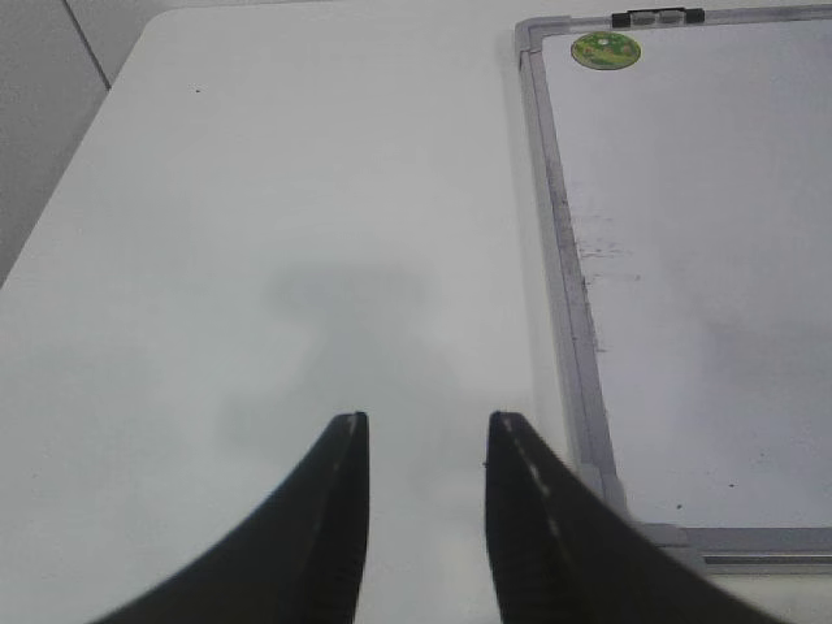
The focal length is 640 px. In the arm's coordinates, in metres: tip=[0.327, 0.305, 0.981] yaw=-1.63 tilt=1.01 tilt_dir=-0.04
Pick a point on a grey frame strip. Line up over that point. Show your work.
Grey frame strip: pixel (726, 551)
Spot straight below the gripper: below the picture
Error right in the picture ≈ 0.130 m
Error up in the picture ≈ 0.037 m
Picture right, in the arm's axes = (cos(yaw), sin(yaw)) = (cos(-1.63), sin(-1.63)) = (-0.059, -0.998)
Picture up, in the arm's axes = (-sin(yaw), cos(yaw)) = (0.998, -0.059)
Move = error right * picture right + error up * picture up = 0.130 * (-0.059, -0.998) + 0.037 * (0.998, -0.059) = (0.029, -0.132) m
New position = tip + move = (0.327, 0.305) + (0.029, -0.132) = (0.356, 0.173) m
Length of the move = sqrt(0.029^2 + (-0.132)^2) = 0.135 m
Lined up already (within 0.02 m)? 0.135 >= 0.02, so no
